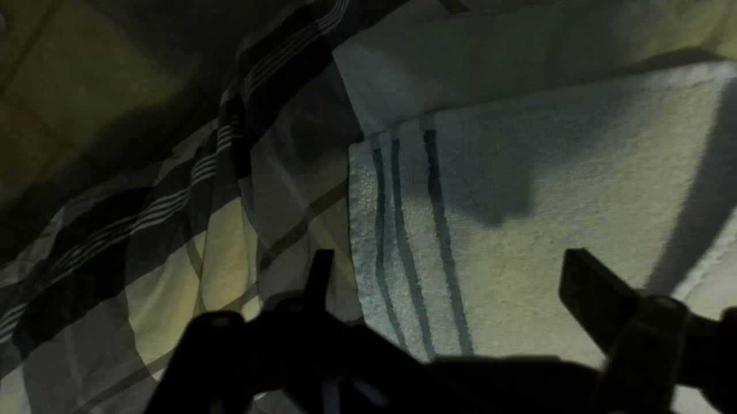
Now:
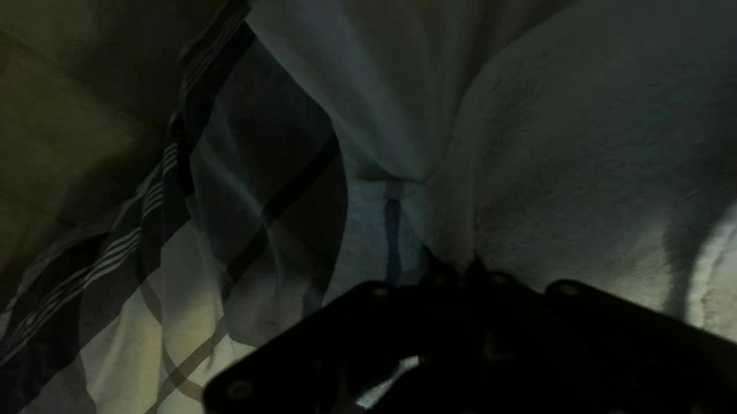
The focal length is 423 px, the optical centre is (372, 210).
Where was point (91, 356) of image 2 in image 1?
[135, 293]
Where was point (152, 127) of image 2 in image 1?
[187, 86]
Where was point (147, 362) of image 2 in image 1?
[184, 307]
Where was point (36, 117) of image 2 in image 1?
[80, 57]
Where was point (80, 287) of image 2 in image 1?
[127, 233]
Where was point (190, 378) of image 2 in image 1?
hidden
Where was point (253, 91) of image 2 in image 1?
[316, 110]
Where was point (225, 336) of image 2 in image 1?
[255, 297]
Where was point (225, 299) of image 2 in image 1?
[263, 269]
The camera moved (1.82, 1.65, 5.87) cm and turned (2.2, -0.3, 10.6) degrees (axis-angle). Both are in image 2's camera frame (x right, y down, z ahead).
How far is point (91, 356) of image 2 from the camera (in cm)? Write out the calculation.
In image 1: (135, 293)
Lens distortion: small
Without the rotation = (135, 293) rotated by (-2.2, 0.3, -10.6) degrees = (156, 352)
Disparity in x = 156 - 91 = 65 px
Pixels from centre = 156 - 372 = -216 px
Depth = (focal length × move right - pixels from centre × move ahead) / disparity = (423 × 1.82 - (-216) × 5.87) / 65 = (769.86 - (-1267.92)) / 65 = 2037.78 / 65 = 31.4 cm
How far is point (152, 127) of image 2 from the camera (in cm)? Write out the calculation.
In image 1: (187, 86)
Lens distortion: small
Without the rotation = (187, 86) rotated by (-2.2, 0.3, -10.6) degrees = (173, 139)
Disparity in x = 173 - 152 = 21 px
Pixels from centre = 173 - 372 = -199 px
Depth = (focal length × move right - pixels from centre × move ahead) / disparity = (423 × 1.82 - (-199) × 5.87) / 21 = (769.86 - (-1168.13)) / 21 = 1937.99 / 21 = 92.3 cm
